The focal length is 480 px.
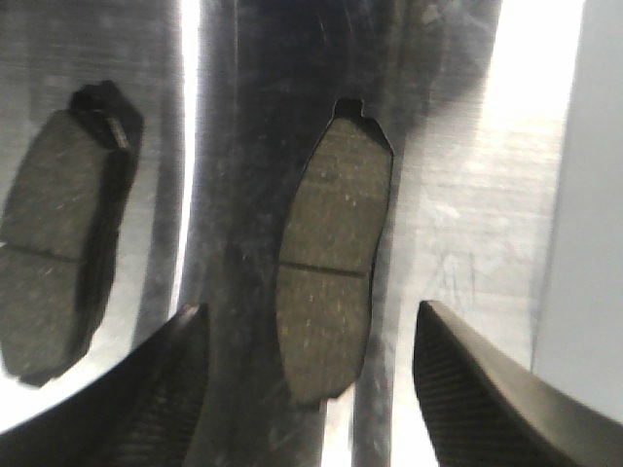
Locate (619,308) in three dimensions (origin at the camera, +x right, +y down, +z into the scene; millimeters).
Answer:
(117, 35, 184)

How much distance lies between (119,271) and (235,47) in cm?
9.9

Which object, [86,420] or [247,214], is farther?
[247,214]

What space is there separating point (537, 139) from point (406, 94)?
0.166 feet

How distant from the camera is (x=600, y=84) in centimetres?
17.4

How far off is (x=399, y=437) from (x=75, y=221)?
151 millimetres

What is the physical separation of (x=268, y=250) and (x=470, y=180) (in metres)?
0.082

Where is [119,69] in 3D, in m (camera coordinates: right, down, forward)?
(-0.075, -0.058, 0.189)

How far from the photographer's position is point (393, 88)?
0.590 ft

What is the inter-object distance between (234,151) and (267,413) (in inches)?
4.22

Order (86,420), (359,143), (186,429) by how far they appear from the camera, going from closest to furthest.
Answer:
(86,420) → (186,429) → (359,143)

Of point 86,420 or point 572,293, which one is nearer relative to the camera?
point 86,420

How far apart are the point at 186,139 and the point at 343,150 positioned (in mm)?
63

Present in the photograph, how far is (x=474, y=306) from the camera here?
0.185m

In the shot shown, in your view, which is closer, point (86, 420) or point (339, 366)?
point (86, 420)

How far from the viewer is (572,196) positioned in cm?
18.0

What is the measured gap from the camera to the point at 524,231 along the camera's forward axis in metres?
0.181

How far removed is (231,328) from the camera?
19.5cm

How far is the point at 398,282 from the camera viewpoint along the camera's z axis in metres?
0.186

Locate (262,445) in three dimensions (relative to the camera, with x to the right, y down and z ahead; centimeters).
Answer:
(-2.0, 9.3, 19.8)

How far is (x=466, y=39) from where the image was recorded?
177 millimetres

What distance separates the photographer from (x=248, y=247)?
19.1 centimetres

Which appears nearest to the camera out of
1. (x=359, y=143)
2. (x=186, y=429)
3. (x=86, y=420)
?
(x=86, y=420)
